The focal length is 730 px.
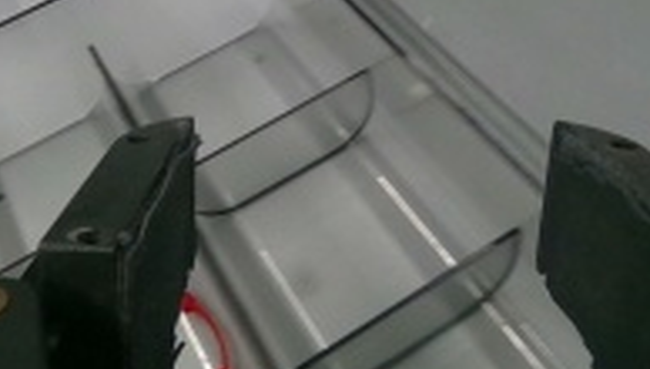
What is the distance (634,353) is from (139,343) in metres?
0.052

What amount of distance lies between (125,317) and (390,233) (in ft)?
0.413

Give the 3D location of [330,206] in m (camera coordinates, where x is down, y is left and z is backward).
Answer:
(0.005, -0.001, -0.198)

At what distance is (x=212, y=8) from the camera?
0.223 metres

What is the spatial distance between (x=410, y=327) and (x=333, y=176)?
2.11 inches

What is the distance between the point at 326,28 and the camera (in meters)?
0.203

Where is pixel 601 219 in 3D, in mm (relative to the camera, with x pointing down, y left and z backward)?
(4, -32, -87)

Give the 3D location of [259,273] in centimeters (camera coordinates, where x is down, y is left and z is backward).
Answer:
(2.2, 1.7, -19.0)

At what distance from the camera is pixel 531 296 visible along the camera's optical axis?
176 mm

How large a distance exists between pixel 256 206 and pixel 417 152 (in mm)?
46

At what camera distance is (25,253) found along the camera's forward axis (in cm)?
20.2

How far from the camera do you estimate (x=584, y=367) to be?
0.165 meters

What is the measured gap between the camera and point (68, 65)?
0.685 feet

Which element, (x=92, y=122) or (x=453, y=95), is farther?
(x=92, y=122)

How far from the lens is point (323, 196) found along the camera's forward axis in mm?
200

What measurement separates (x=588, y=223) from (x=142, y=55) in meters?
0.165

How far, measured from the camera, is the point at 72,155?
0.220 m

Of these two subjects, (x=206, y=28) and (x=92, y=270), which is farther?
(x=206, y=28)

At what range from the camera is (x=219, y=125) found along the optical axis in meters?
0.219

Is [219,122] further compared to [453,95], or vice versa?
[219,122]

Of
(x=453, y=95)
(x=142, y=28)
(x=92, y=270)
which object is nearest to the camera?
(x=92, y=270)

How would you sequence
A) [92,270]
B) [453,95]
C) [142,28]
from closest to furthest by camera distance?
[92,270]
[453,95]
[142,28]

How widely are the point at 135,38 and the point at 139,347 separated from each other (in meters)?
0.159
